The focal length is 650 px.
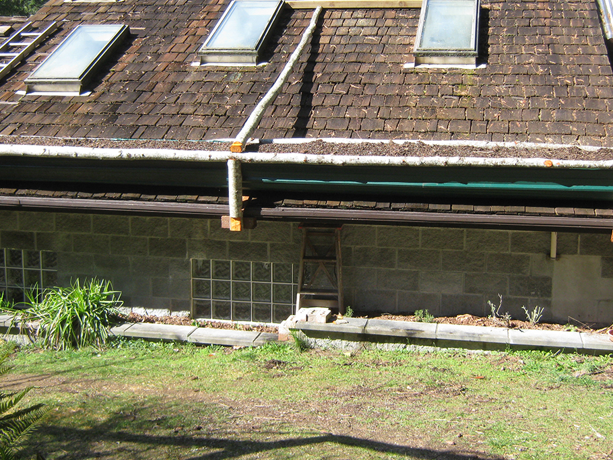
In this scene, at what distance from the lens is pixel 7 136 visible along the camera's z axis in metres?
7.85

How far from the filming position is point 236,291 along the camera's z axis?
27.5 ft

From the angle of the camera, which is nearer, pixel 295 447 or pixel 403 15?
pixel 295 447

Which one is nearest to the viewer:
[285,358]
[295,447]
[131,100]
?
[295,447]

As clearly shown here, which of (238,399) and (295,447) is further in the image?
(238,399)

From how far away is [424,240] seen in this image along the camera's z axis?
7.74 m

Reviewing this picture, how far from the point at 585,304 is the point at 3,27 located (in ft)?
33.2

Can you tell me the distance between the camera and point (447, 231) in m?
7.65

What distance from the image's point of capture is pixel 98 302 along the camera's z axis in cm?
790

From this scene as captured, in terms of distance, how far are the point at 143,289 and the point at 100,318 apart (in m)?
0.83

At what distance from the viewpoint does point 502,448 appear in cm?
493

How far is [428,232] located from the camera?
303 inches

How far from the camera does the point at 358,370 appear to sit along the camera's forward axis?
22.0 ft

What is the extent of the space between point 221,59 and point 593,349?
5870 mm

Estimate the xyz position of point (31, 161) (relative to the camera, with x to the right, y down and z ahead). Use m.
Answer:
(-3.28, -0.82, 7.69)

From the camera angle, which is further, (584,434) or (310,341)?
(310,341)

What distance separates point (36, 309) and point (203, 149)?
2894mm

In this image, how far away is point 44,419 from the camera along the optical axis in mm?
5467

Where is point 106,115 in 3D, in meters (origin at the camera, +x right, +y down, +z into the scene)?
(-2.54, -1.46, 8.17)

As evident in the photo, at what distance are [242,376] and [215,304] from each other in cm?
201

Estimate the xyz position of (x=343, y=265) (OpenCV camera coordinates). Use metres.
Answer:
(0.45, 0.44, 7.94)

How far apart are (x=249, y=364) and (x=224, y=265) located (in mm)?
1779

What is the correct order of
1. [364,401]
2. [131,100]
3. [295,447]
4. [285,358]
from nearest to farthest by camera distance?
1. [295,447]
2. [364,401]
3. [285,358]
4. [131,100]
